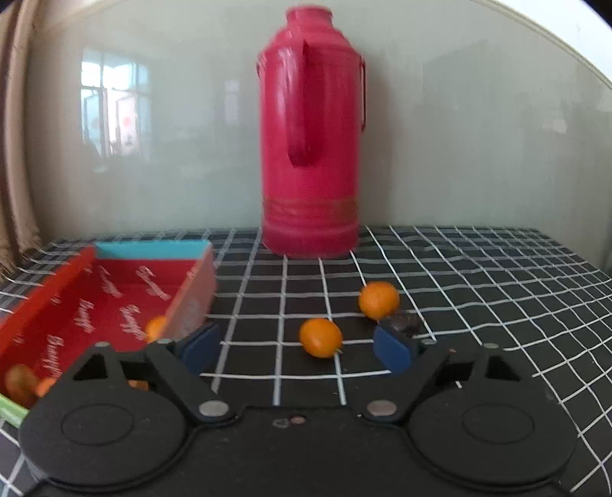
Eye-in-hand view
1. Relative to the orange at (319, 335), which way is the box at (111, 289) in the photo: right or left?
Left.
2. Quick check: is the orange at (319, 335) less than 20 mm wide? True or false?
False.
